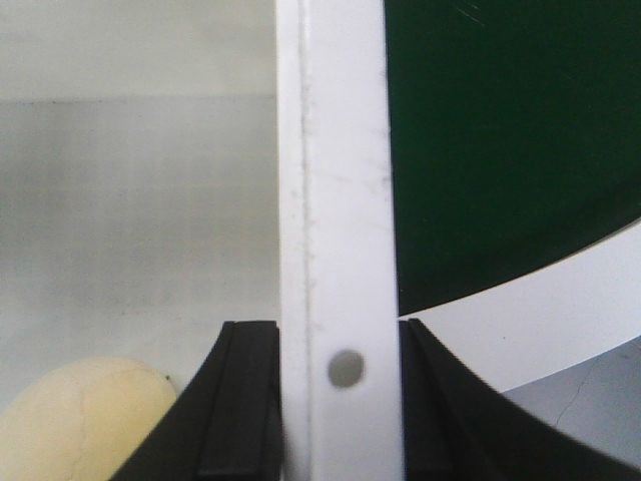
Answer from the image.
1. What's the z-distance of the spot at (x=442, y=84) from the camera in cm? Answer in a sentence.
The distance between the camera and the spot at (x=442, y=84) comes out to 43.4 cm.
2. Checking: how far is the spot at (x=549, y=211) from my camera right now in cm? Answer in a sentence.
The spot at (x=549, y=211) has a depth from the camera of 39.9 cm.
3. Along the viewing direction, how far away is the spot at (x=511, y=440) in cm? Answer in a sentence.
Seen from the camera, the spot at (x=511, y=440) lies at a depth of 7.1 cm.
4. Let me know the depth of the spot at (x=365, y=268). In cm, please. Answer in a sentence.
The spot at (x=365, y=268) has a depth from the camera of 8.5 cm.
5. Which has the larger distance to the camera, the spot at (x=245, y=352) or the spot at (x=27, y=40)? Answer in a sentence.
Between the spot at (x=245, y=352) and the spot at (x=27, y=40), the one lying at greater depth is the spot at (x=27, y=40).
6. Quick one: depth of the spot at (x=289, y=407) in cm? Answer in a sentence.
The camera is separated from the spot at (x=289, y=407) by 8.6 cm.
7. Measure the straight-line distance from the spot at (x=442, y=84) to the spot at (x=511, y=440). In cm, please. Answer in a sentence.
The actual distance between the spot at (x=442, y=84) and the spot at (x=511, y=440) is close to 40.2 cm.
